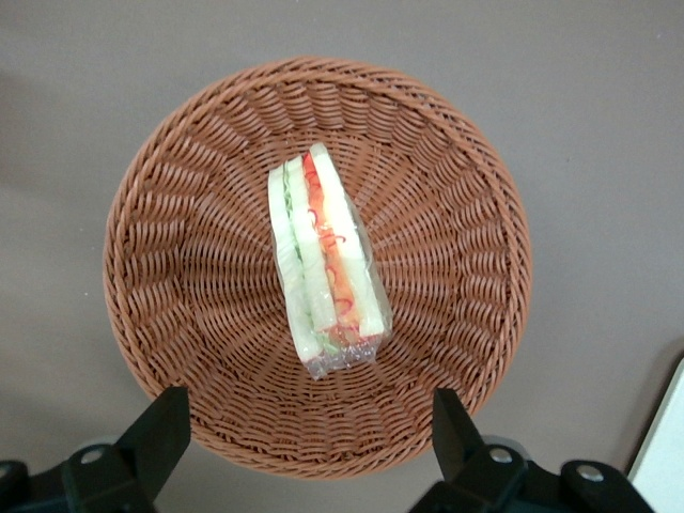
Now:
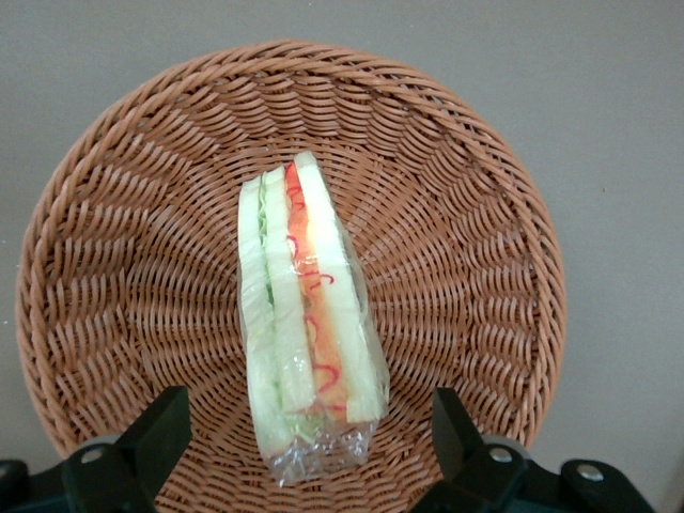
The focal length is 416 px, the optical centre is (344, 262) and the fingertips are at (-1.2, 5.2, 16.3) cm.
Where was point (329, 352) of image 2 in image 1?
[345, 289]
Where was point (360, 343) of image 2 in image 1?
[367, 282]
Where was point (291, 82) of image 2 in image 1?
[304, 89]
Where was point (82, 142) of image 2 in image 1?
[147, 146]
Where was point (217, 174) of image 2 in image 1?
[247, 165]
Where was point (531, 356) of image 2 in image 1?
[506, 297]
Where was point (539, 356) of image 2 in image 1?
[511, 296]
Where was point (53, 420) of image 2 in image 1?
[136, 362]
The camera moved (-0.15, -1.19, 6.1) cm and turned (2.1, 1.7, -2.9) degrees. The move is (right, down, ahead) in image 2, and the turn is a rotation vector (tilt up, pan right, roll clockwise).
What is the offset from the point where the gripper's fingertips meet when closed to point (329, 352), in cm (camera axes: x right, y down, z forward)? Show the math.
Same point in image 1: (345, 289)
Lens distortion: small
Corrected for the turn = (345, 289) rotated by (-2.1, -1.7, 2.9) degrees = (331, 304)
Disparity in y = 304 - 352 = -48 px
Pixels from centre = 304 - 262 = 42 px
Depth = (focal length * move down - pixels from centre * move ahead) / disparity = (416 * (-1.19) - 42 * 6.1) / (-48) = (-495.04 - 256.2) / (-48) = -751.24 / (-48) = 15.7 cm
Right of the camera = (x - centre x) * depth / focal length = (329 - 344) * 15.7 / 416 = -0.6 cm
Down from the camera = (y - centre y) * depth / focal length = (352 - 262) * 15.7 / 416 = 3.4 cm
From the fingertips = (right, down, depth) - fingertips = (-0.6, 3.4, 15.7) - (-1.2, 5.2, 16.3) = (0.6, -1.8, -0.6) cm
Between the fingers? no
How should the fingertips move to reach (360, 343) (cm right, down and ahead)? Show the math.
Same point in image 1: (367, 282)
Lens distortion: small
Corrected for the turn = (367, 282) rotated by (-2.1, -1.7, 2.9) degrees = (353, 298)
Disparity in y = 298 - 343 = -45 px
Pixels from centre = 298 - 262 = 36 px
Depth = (focal length * move down - pixels from centre * move ahead) / disparity = (416 * (-1.19) - 36 * 6.1) / (-45) = (-495.04 - 219.6) / (-45) = -714.64 / (-45) = 15.9 cm
Right of the camera = (x - centre x) * depth / focal length = (360 - 344) * 15.9 / 416 = 0.6 cm
Down from the camera = (y - centre y) * depth / focal length = (343 - 262) * 15.9 / 416 = 3.1 cm
From the fingertips = (right, down, depth) - fingertips = (0.6, 3.1, 15.9) - (-1.2, 5.2, 16.3) = (1.8, -2.1, -0.4) cm
Between the fingers? no
